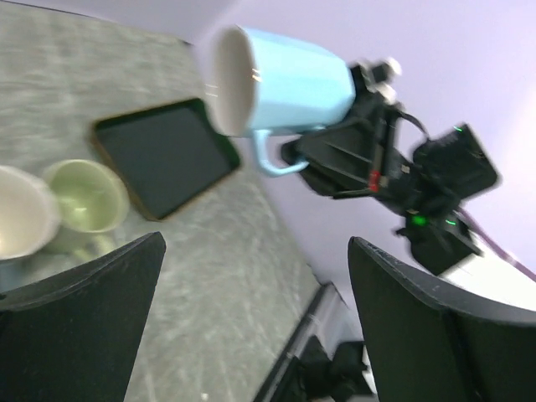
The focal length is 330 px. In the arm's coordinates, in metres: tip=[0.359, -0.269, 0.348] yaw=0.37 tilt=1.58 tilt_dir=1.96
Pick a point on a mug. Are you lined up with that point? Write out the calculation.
Mug: at (274, 83)
Going straight down, the gripper lands at: (11, 365)
Error right in the picture ~ 0.006 m
Error up in the picture ~ 0.137 m
Picture right, in the arm's axes = (cos(yaw), sin(yaw)) = (cos(0.37), sin(0.37)) = (0.932, 0.362)
Picture up, in the arm's axes = (-sin(yaw), cos(yaw)) = (-0.362, 0.932)
Move = error right * picture right + error up * picture up = 0.006 * (0.932, 0.362) + 0.137 * (-0.362, 0.932) = (-0.044, 0.130) m
Target = tip + move = (0.359, -0.269) + (-0.044, 0.130) = (0.315, -0.139) m
Length of the move = sqrt((-0.044)**2 + 0.130**2) = 0.137 m
Lined up (within 0.02 m)? 0.137 >= 0.02, so no
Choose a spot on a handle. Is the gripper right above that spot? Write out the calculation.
Handle: at (261, 136)
Going straight down, the gripper lands at: (11, 365)
Error right in the picture ~ 0.026 m
Error up in the picture ~ 0.123 m
Picture right, in the arm's axes = (cos(yaw), sin(yaw)) = (cos(0.37), sin(0.37)) = (0.932, 0.362)
Picture up, in the arm's axes = (-sin(yaw), cos(yaw)) = (-0.362, 0.932)
Move = error right * picture right + error up * picture up = 0.026 * (0.932, 0.362) + 0.123 * (-0.362, 0.932) = (-0.020, 0.124) m
Target = tip + move = (0.359, -0.269) + (-0.020, 0.124) = (0.339, -0.145) m
Length of the move = sqrt((-0.020)**2 + 0.124**2) = 0.126 m
Lined up (within 0.02 m)? 0.126 >= 0.02, so no
